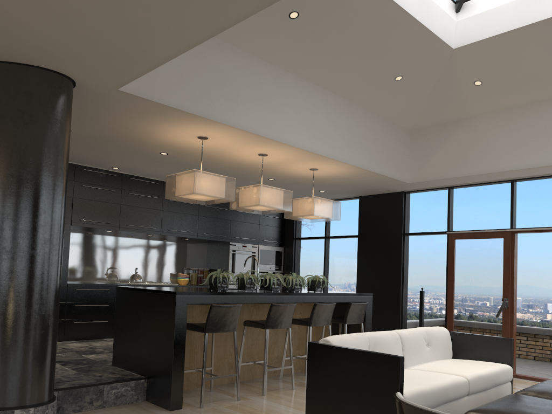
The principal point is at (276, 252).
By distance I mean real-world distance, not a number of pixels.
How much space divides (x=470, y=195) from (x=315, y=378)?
4756mm

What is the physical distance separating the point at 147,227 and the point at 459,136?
4.84 metres

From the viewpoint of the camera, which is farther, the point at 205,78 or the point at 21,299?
the point at 205,78

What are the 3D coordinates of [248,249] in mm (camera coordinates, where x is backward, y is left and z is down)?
(-9040, 517, -62)

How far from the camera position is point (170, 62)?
14.1 feet

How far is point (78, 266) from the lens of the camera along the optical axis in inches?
294

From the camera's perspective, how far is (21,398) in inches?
136

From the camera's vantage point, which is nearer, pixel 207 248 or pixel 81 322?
pixel 81 322

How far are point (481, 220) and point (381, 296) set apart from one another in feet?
6.56

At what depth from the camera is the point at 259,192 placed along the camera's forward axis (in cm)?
546

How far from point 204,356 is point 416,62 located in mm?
4121

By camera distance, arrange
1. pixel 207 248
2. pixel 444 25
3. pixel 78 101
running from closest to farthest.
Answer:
1. pixel 78 101
2. pixel 444 25
3. pixel 207 248

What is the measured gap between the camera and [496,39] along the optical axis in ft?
17.0

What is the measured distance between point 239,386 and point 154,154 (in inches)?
124

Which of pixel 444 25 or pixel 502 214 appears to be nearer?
pixel 444 25

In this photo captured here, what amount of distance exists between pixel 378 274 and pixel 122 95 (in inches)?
210

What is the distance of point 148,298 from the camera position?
15.3 ft

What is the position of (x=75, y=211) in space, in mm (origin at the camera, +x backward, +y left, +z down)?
(-6765, 2847, -591)

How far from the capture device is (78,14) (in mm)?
2813

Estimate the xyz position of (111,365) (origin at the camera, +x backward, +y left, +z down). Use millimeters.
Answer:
(-5082, 1759, 1208)

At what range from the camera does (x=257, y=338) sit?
228 inches

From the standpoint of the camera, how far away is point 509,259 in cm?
659

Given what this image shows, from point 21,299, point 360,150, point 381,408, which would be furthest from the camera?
point 360,150
